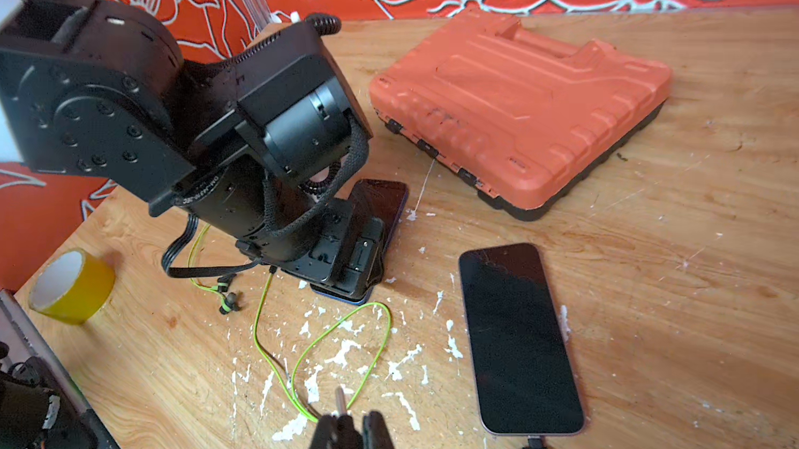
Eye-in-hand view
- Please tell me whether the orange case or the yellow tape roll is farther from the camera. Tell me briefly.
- Looks like the yellow tape roll.
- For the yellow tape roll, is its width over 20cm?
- No.
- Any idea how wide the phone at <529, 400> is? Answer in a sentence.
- My estimate is 7cm.
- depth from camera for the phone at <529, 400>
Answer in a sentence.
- I'd estimate 27cm.
